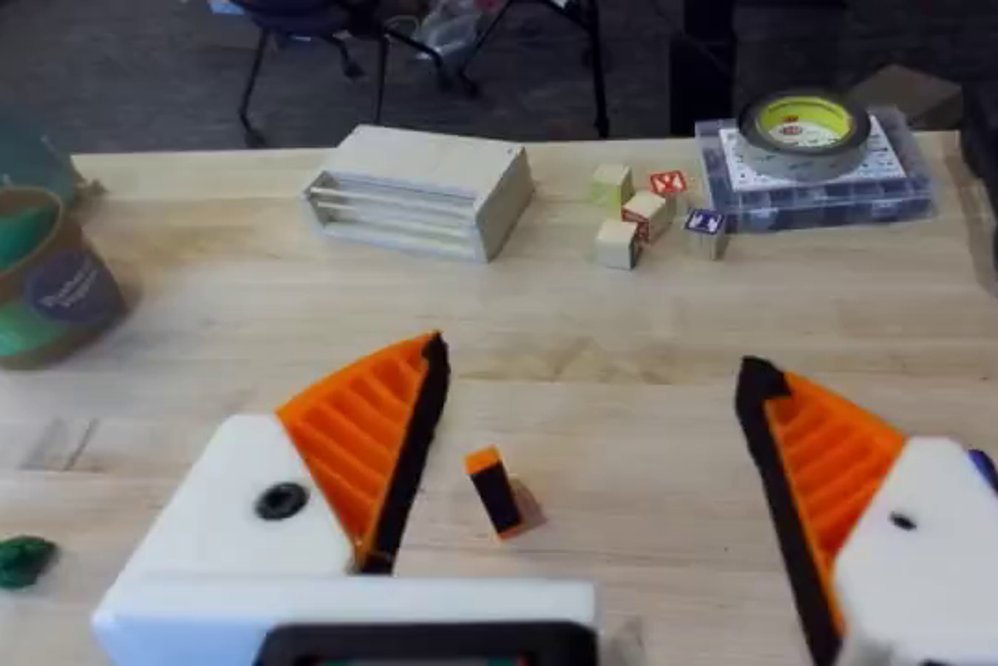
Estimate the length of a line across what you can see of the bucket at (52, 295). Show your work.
Real size ≈ 13.6 cm
Edges: (55, 197), (55, 359)
Size in the image = 359 - 197 = 162 px
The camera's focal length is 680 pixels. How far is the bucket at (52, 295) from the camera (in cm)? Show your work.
Depth = focal length * real size / size in the image = 680 * 13.6 / 162 = 57.1 cm
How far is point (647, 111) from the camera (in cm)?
236.0
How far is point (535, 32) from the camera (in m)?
2.816
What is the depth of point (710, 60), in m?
1.525
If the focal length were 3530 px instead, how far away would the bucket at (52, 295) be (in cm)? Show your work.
Depth = focal length * real size / size in the image = 3530 * 13.6 / 162 = 296.3 cm
